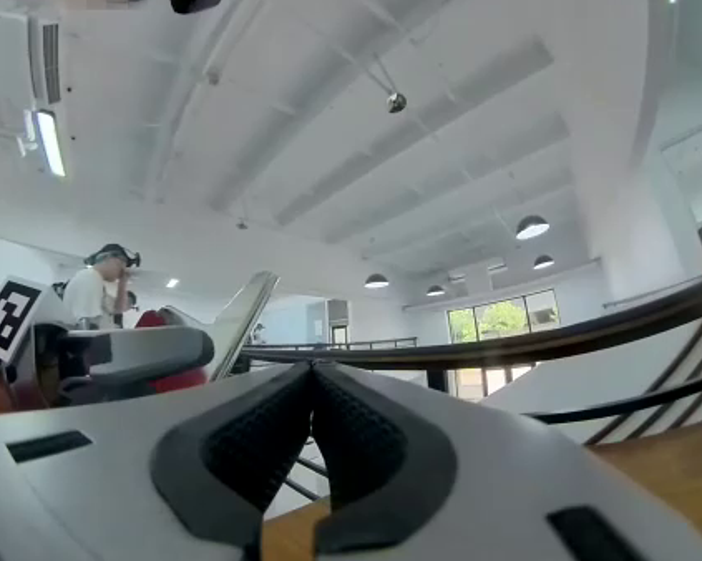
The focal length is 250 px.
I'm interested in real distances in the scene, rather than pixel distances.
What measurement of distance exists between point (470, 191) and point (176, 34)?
16.010 feet

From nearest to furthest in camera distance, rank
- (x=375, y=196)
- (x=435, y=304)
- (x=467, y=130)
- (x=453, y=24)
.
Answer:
(x=453, y=24) < (x=467, y=130) < (x=375, y=196) < (x=435, y=304)

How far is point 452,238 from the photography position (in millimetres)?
5858

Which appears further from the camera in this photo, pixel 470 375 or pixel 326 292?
pixel 470 375

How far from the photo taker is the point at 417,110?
2742mm

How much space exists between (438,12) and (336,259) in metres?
4.942

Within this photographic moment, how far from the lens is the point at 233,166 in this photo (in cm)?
315.8

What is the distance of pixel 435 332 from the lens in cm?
809.9

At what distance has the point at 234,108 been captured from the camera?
2.186 meters

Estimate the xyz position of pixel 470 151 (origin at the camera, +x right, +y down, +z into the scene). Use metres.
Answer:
(1.927, -1.920, 3.449)

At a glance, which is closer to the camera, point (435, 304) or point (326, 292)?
point (326, 292)

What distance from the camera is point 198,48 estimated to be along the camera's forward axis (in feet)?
4.298

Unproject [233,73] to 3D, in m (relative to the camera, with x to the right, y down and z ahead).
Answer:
(-1.132, -2.011, 1.767)

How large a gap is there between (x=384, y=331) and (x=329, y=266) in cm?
236.6

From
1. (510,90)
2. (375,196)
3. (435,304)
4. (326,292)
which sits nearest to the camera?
(510,90)

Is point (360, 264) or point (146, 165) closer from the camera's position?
point (146, 165)

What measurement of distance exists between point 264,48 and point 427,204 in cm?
377.0

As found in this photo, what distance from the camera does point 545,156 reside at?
343.5cm

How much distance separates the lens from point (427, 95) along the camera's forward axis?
251.8 cm

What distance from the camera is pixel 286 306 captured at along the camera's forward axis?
600.6 centimetres

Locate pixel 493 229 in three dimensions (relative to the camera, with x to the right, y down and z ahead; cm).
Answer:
(337.2, -107.5, 551.1)

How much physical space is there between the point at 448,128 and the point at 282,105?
226.2cm

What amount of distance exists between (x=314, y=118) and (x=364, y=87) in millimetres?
686
